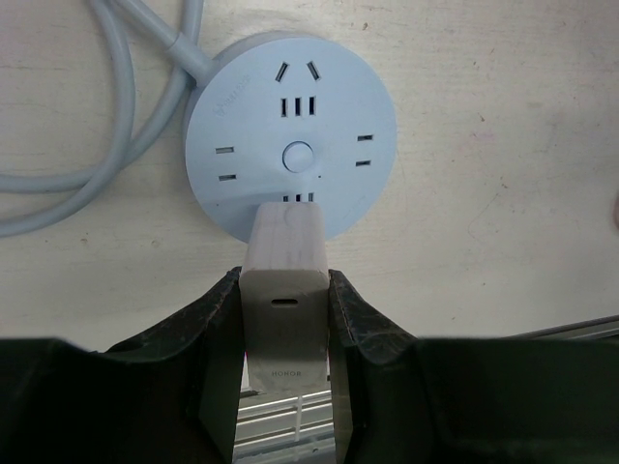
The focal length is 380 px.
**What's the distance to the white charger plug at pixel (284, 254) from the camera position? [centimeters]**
13 cm.

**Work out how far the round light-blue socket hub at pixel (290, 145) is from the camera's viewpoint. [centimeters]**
17 cm.

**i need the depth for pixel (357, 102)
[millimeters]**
171 mm.

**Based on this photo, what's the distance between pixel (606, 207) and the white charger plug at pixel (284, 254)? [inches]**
12 in.

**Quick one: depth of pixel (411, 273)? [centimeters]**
28 cm.

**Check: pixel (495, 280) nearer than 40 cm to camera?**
Yes.

